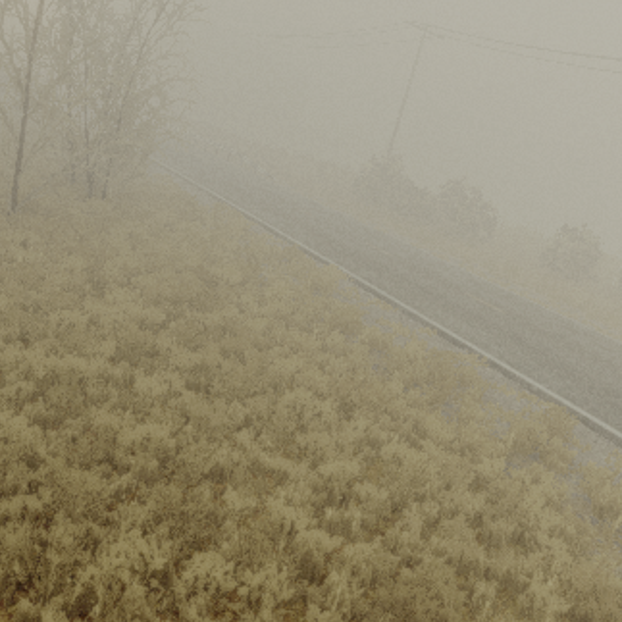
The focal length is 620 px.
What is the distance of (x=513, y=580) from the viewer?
766cm

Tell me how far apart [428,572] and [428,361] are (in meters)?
6.53

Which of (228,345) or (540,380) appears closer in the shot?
(228,345)

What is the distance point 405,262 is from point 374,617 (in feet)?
56.3

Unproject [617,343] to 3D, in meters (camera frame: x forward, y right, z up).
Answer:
(19.08, 9.78, -1.00)

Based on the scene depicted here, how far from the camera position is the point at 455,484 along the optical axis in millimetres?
9226

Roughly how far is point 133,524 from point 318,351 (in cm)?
621

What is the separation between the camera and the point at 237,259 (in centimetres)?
1842

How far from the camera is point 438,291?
64.7 ft

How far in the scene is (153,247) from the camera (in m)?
16.7

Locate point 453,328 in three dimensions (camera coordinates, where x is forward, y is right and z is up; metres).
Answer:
(16.47, 3.87, -0.40)

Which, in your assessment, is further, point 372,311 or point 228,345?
point 372,311

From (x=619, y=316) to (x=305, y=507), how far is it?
778 inches

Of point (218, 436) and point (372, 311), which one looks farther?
point (372, 311)

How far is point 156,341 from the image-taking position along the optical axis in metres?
11.1

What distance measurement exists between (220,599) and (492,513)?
4038mm

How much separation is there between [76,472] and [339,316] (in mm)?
8209

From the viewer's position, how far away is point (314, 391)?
36.2 ft

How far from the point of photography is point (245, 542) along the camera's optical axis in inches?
286

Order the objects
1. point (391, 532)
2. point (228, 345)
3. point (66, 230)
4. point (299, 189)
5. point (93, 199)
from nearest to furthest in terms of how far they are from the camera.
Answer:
1. point (391, 532)
2. point (228, 345)
3. point (66, 230)
4. point (93, 199)
5. point (299, 189)

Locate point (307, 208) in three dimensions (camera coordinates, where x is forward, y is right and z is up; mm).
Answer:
(30041, -97, 5121)

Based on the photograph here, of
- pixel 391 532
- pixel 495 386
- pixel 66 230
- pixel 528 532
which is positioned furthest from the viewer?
pixel 66 230

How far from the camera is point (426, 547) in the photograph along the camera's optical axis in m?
7.77
